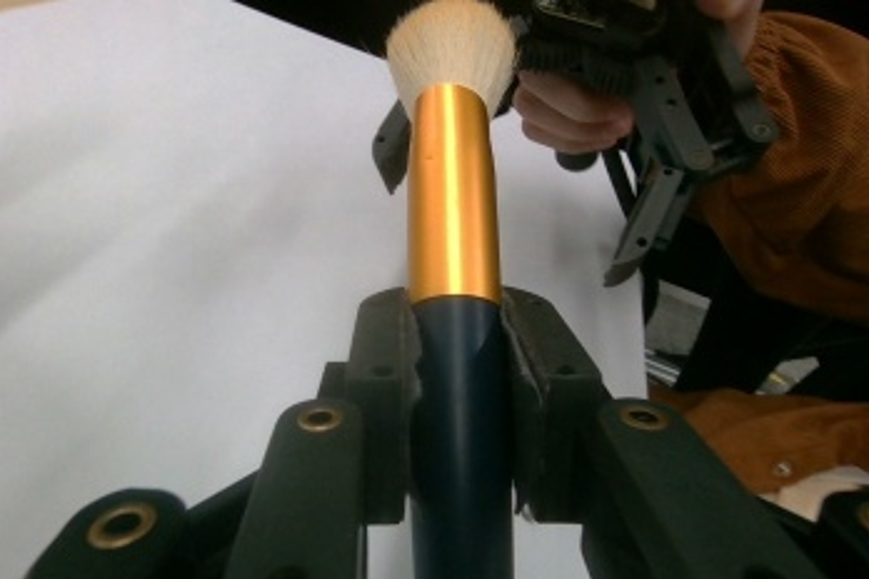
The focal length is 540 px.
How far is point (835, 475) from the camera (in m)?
0.313
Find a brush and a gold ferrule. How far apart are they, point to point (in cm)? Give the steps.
Brush: pixel (448, 43), depth ≈ 9.9 cm
Gold ferrule: pixel (453, 225), depth ≈ 8.8 cm
Gap across the image ≈ 3.5 cm
Depth gap = 9.9 − 8.8 = 1.1 cm
Straight-line distance = √(gap across the image² + depth gap²) = √(3.5² + 1.1²) = 3.7 cm
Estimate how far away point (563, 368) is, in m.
0.069
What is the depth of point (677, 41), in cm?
19.9
